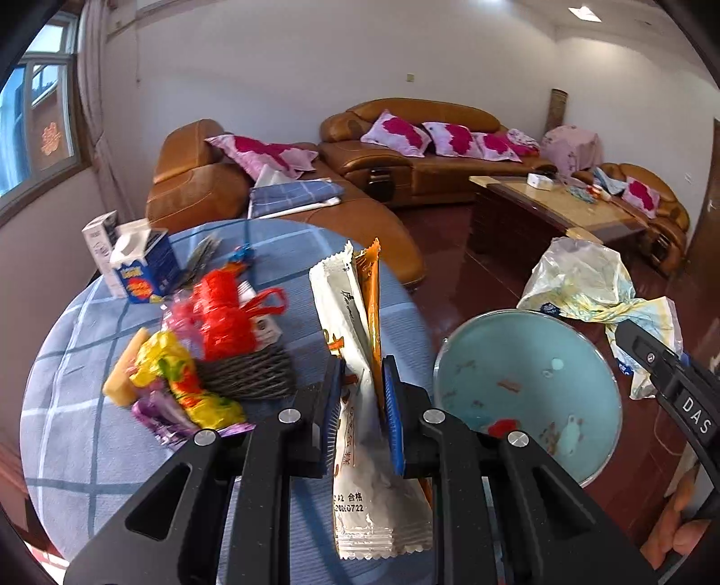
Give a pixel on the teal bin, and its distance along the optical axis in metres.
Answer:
[531,387], 0.327 metres

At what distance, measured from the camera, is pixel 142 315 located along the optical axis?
28.6 cm

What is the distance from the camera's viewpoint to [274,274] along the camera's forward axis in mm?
338

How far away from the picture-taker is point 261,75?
1708 mm

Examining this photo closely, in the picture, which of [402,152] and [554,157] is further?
[554,157]

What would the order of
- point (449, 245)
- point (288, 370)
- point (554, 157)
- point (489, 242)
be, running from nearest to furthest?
point (288, 370) < point (489, 242) < point (449, 245) < point (554, 157)

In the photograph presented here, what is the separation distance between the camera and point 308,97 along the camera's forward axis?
6.495ft

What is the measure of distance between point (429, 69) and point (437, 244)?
2.12 m

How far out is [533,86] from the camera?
249.3 cm

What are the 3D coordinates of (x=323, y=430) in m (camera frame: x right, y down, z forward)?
(-0.011, 0.040, 0.074)

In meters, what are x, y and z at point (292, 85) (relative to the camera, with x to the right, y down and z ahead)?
(-0.594, -1.840, 1.863)

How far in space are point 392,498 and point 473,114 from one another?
3.12 meters

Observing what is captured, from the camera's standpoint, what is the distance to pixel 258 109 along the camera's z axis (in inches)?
74.39

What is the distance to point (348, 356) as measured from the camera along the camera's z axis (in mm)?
117

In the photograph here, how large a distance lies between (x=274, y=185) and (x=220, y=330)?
111.3 cm

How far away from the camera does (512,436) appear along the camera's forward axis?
6.4 centimetres

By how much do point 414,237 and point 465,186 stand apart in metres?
0.74

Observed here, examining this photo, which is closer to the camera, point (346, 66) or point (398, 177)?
point (398, 177)
